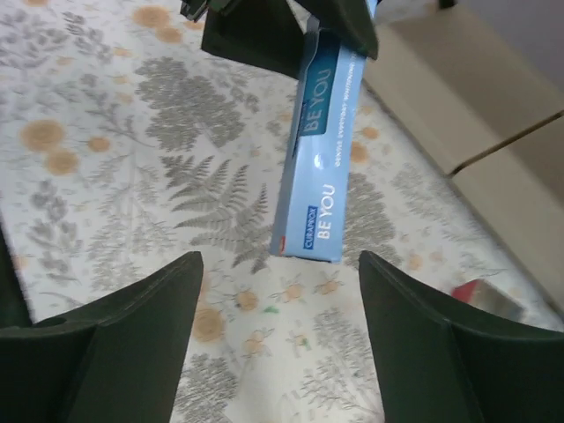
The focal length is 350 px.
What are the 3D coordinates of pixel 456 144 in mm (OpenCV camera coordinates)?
(206, -85, 408)

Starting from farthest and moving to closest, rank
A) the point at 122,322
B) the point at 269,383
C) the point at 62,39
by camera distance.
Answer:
the point at 62,39 → the point at 269,383 → the point at 122,322

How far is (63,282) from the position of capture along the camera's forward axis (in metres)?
0.286

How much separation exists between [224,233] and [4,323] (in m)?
0.185

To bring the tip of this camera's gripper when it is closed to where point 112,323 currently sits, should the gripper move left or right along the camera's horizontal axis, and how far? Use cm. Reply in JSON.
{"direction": "left", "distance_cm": 3.6}

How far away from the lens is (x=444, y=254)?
36.7 cm

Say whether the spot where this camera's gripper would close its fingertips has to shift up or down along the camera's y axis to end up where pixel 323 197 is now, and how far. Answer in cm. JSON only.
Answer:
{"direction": "up", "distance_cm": 2.9}

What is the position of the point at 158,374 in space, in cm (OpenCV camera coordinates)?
(-3.7, 4.7, 10.1)

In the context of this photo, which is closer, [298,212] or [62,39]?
[298,212]

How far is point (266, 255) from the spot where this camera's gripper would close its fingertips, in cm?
18.2

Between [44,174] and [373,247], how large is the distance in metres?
0.328

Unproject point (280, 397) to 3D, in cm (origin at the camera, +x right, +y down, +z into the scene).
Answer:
(-0.1, 14.6, 27.7)

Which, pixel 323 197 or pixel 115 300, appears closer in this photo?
pixel 115 300

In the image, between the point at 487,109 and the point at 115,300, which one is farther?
the point at 487,109

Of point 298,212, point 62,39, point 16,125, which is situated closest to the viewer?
point 298,212

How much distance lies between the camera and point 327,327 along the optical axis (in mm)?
309

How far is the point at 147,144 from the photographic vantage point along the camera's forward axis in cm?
36.1

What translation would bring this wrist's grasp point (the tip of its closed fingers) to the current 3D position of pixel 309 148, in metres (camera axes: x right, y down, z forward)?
(0.016, -0.056, 0.040)

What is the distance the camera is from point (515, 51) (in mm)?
514

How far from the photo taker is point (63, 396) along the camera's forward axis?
0.200 ft

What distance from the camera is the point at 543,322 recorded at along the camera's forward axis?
13.83 inches

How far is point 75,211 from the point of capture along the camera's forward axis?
1.033ft

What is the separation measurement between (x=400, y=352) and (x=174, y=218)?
0.271 meters

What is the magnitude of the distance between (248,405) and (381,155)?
301 millimetres

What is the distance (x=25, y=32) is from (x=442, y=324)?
1.716ft

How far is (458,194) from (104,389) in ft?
1.337

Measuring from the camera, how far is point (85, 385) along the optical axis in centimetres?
6.5
